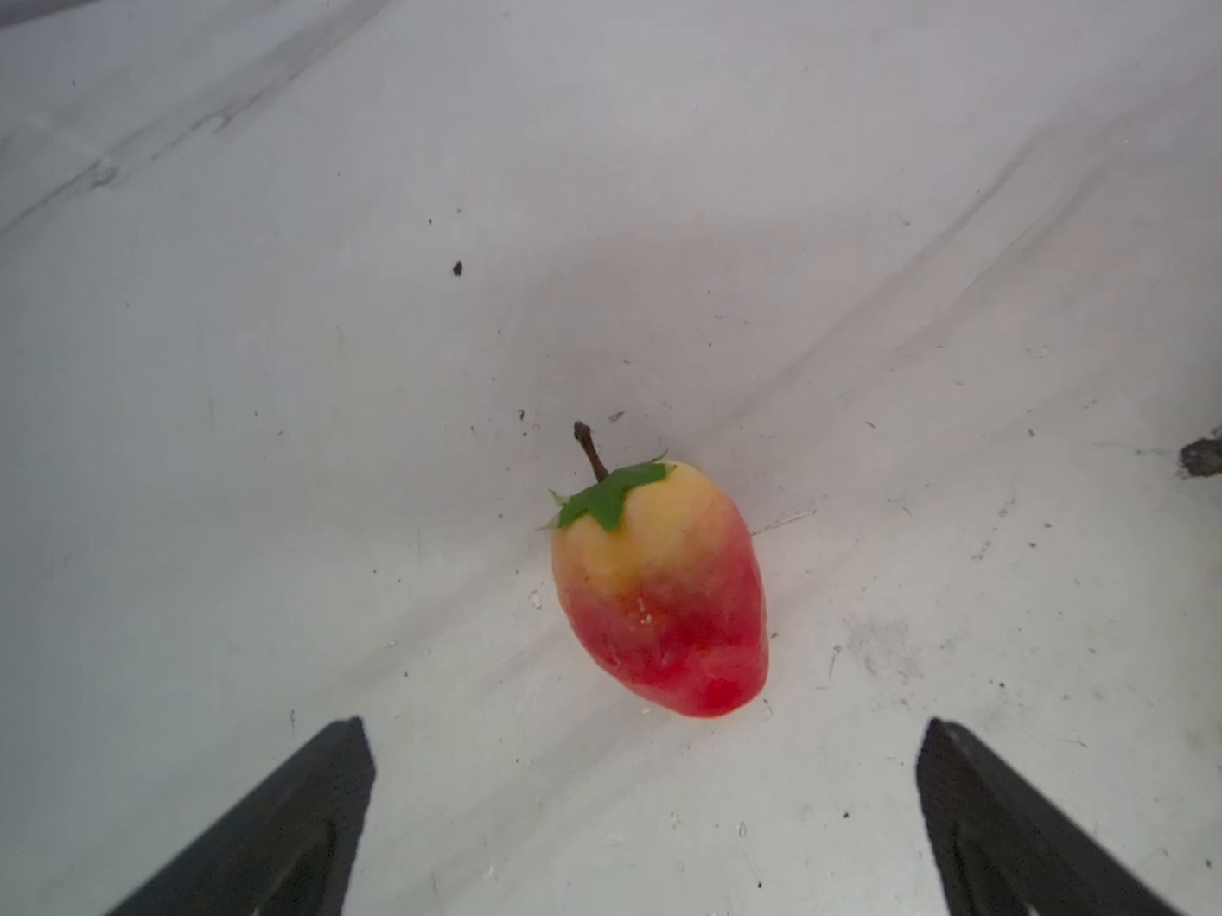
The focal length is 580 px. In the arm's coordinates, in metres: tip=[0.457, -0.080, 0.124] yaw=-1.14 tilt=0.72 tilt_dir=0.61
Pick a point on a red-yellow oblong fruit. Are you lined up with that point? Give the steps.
Red-yellow oblong fruit: pixel (659, 584)
Going straight down, the gripper lands at: (681, 691)
Error right in the picture ≈ -0.004 m
Error up in the picture ≈ 0.026 m
Picture right, in the arm's axes = (cos(yaw), sin(yaw)) = (cos(-1.14), sin(-1.14)) = (0.418, -0.909)
Picture up, in the arm's axes = (-sin(yaw), cos(yaw)) = (0.909, 0.418)
Move = error right × picture right + error up × picture up = -0.004 × (0.418, -0.909) + 0.026 × (0.909, 0.418) = (0.022, 0.015) m
New position = tip + move = (0.457, -0.080) + (0.022, 0.015) = (0.479, -0.065) m
Length of the move = √(0.022² + 0.015²) = 0.027 m
Lined up (within 0.02 m)? 0.027 ≥ 0.02, so no
